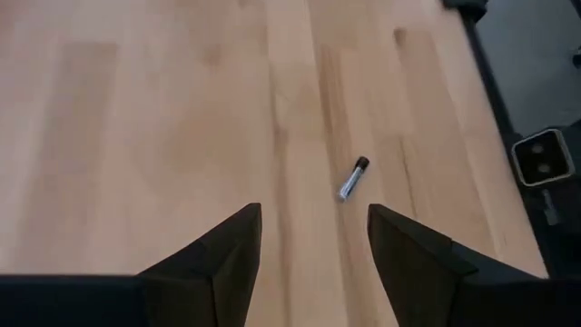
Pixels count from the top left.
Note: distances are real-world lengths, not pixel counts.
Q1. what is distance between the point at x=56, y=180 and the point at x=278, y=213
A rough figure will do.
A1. 7 in

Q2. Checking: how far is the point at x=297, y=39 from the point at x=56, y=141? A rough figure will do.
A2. 9 in

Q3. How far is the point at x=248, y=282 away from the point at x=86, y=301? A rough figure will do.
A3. 2 in

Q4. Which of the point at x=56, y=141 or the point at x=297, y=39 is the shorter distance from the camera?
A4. the point at x=56, y=141

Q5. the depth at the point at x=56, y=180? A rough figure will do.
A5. 9 in

